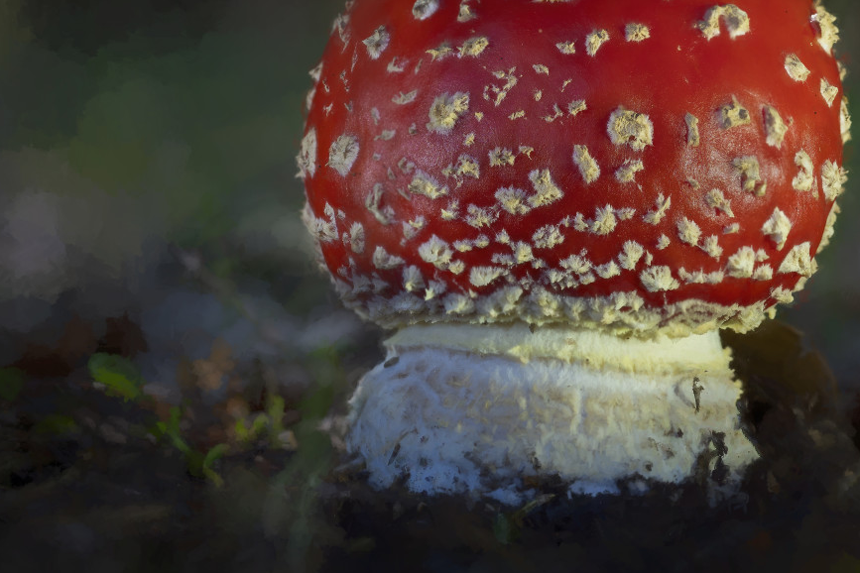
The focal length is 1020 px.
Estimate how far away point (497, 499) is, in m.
0.117
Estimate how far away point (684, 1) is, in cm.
11.1
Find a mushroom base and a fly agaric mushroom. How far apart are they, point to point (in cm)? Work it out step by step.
Mushroom base: at (548, 411), depth ≈ 12.0 cm
Fly agaric mushroom: at (569, 183), depth ≈ 10.8 cm
Gap across the image ≈ 2.7 cm
Depth gap = 12.0 - 10.8 = 1.2 cm
Total distance = √(gap across the image² + depth gap²) = √(2.7² + 1.2²) = 3.0 cm
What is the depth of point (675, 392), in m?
0.125
